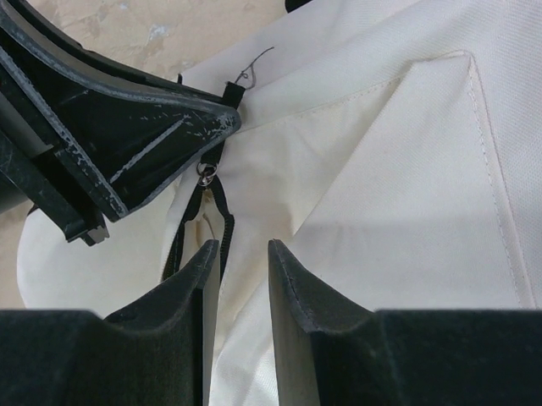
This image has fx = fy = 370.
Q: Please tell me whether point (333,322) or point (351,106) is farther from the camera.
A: point (351,106)
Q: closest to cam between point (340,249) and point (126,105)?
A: point (126,105)
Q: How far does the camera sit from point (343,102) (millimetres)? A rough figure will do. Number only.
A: 190
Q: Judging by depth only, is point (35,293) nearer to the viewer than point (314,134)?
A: no
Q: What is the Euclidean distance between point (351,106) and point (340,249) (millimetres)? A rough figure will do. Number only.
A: 72
